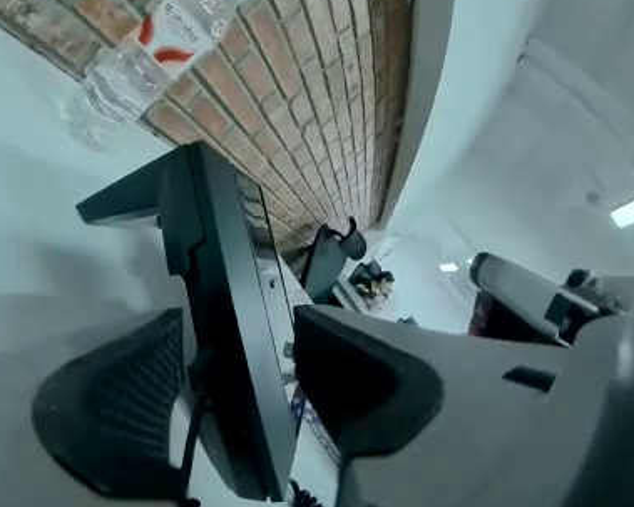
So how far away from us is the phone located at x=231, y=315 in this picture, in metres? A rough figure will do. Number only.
0.11
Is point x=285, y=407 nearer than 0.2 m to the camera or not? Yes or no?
Yes.
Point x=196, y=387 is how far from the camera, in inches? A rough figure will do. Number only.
5
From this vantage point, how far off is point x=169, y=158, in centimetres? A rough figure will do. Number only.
11
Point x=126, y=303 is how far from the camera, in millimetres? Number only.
132
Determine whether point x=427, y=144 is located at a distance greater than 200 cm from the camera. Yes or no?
No.
